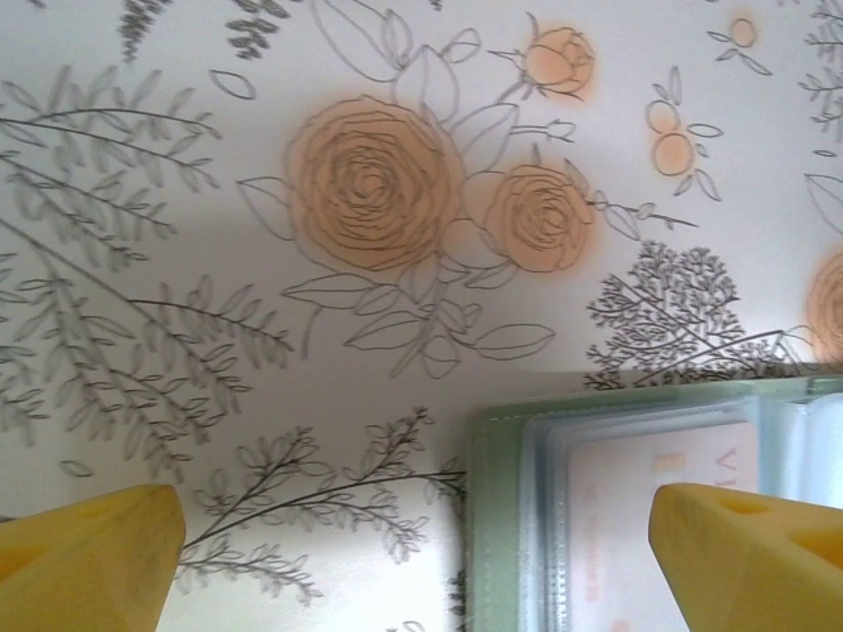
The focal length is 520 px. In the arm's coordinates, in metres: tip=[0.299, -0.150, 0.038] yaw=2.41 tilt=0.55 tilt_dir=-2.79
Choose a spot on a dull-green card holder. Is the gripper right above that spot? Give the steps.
Dull-green card holder: pixel (495, 428)
Going straight down, the gripper lands at: (405, 471)
Offset right in the picture ~ 0.022 m
Offset up in the picture ~ 0.008 m
Picture right, in the arm's axes = (cos(yaw), sin(yaw)) = (cos(2.41), sin(2.41)) = (-0.744, 0.668)
Picture up, in the arm's axes = (-sin(yaw), cos(yaw)) = (-0.668, -0.744)
Move = offset right * picture right + offset up * picture up = 0.022 * (-0.744, 0.668) + 0.008 * (-0.668, -0.744) = (-0.022, 0.009) m
Goal = tip + move = (0.299, -0.150) + (-0.022, 0.009) = (0.277, -0.141) m
Distance to move = sqrt((-0.022)**2 + 0.009**2) = 0.024 m
Lined up (within 0.02 m)? 0.024 >= 0.02, so no
